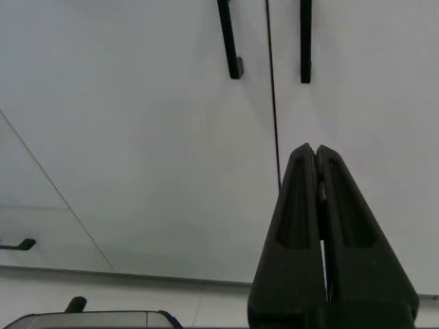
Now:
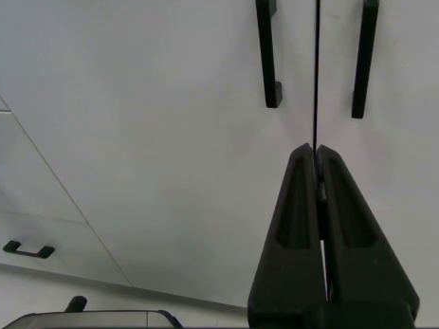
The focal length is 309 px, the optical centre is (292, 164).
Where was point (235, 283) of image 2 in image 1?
[215, 256]
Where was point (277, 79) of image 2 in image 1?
[238, 54]
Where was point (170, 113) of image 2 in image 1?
[145, 90]
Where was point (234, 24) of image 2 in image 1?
[198, 7]
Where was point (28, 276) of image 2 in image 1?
[8, 275]
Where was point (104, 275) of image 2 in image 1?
[87, 264]
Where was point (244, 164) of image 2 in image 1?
[214, 135]
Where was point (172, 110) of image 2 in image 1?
[147, 88]
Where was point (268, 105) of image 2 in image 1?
[232, 77]
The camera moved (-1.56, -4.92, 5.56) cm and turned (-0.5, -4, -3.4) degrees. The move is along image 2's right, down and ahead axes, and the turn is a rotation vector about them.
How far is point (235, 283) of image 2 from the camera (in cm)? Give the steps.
In image 1: (215, 256)
Lens distortion: small
Without the rotation = (215, 256) rotated by (0.5, 4, 3.4) degrees = (233, 248)
Parallax in y = 248 - 283 = -35 px
Pixels from centre = 248 - 164 = 84 px
Depth = (focal length * move down - pixels from centre * move ahead) / parallax = (309 * (-4.92) - 84 * 5.56) / (-35) = (-1520.28 - 467.04) / (-35) = -1987.32 / (-35) = 56.8 cm
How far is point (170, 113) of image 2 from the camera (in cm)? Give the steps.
In image 1: (145, 90)
Lens distortion: small
Without the rotation = (145, 90) rotated by (0.5, 4, 3.4) degrees = (175, 82)
Parallax in y = 82 - 113 = -31 px
Pixels from centre = 82 - 164 = -82 px
Depth = (focal length * move down - pixels from centre * move ahead) / parallax = (309 * (-4.92) - (-82) * 5.56) / (-31) = (-1520.28 - (-455.92)) / (-31) = -1064.36 / (-31) = 34.3 cm
